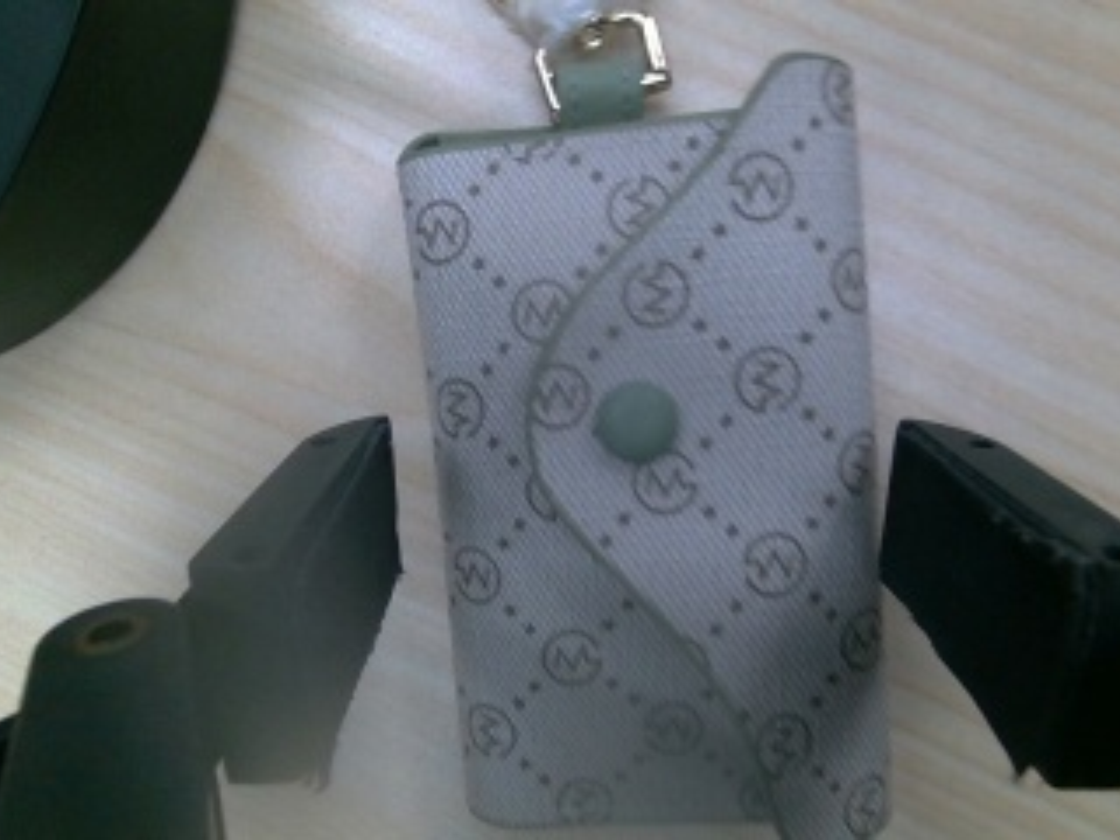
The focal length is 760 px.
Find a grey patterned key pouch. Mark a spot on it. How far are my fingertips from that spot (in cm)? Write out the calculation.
Where the fingertips would meet: pixel (632, 463), depth: about 11.2 cm
Grey patterned key pouch: pixel (638, 250), depth: about 9.4 cm
Forward = object depth - fingertip depth = 9.4 - 11.2 = -1.8 cm
Right of the fingertips: about -0.1 cm
Down from the fingertips: about -2.8 cm
Distance = sqrt(forward^2 + right^2 + down^2) = sqrt((-1.8)^2 + (-0.1)^2 + (-2.8)^2) = 3.3 cm
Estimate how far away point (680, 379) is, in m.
0.097
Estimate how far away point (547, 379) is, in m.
0.097
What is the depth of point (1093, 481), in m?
0.120
